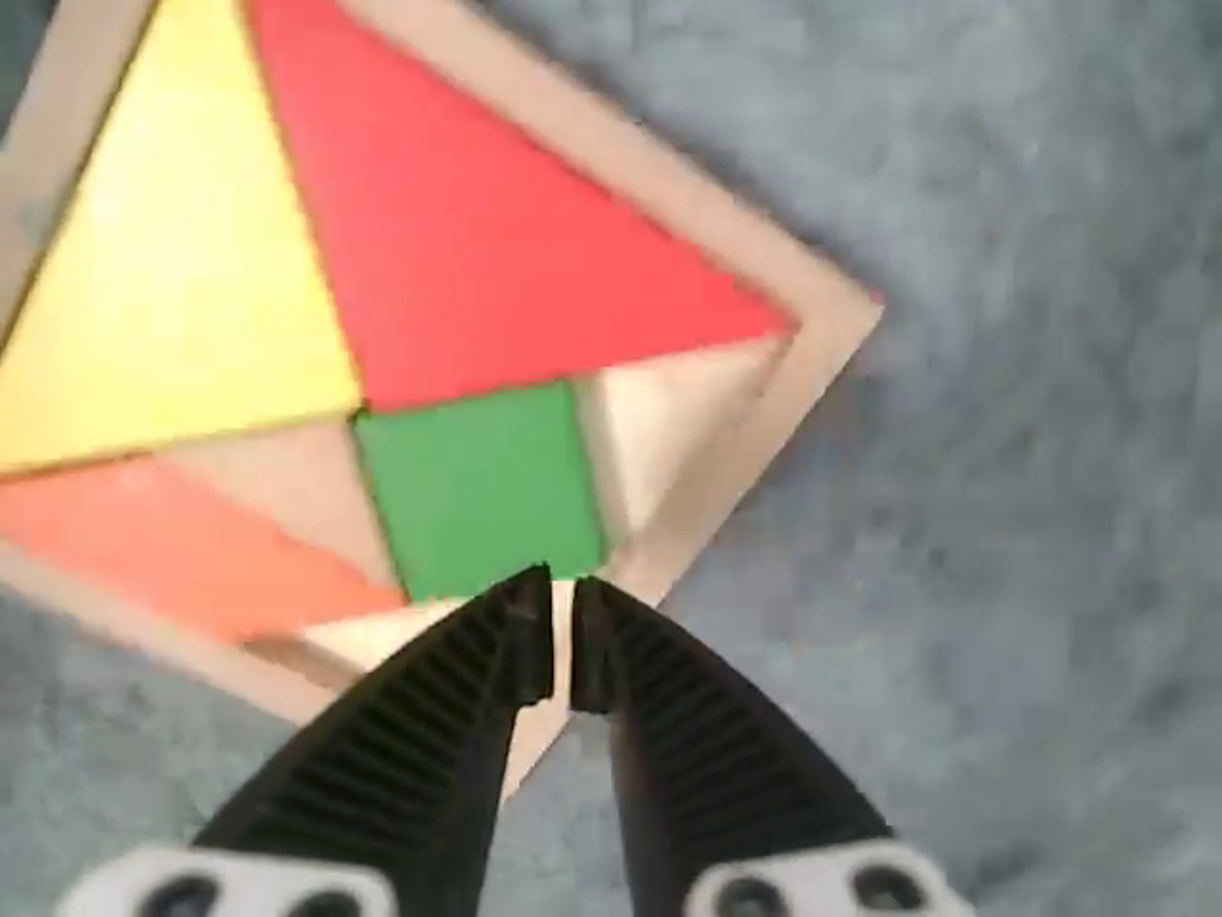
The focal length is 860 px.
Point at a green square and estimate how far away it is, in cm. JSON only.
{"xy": [478, 488], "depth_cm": 14.3}
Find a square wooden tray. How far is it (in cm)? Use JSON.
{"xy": [823, 362], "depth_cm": 13.9}
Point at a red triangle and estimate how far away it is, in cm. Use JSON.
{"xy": [478, 249], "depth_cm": 12.8}
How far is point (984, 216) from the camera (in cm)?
13.9
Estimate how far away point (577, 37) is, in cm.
12.8
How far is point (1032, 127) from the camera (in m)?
0.135
